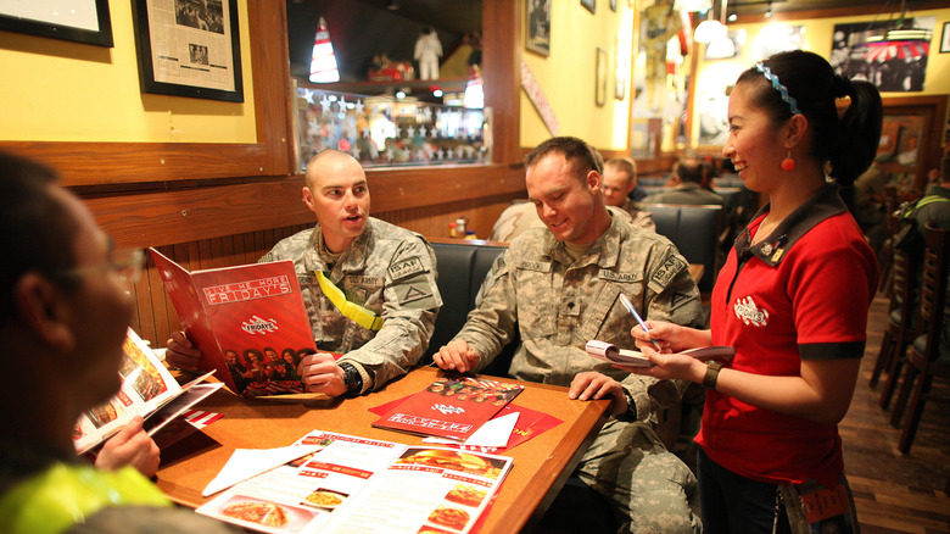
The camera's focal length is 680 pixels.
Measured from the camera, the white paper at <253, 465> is 113.8 cm away.
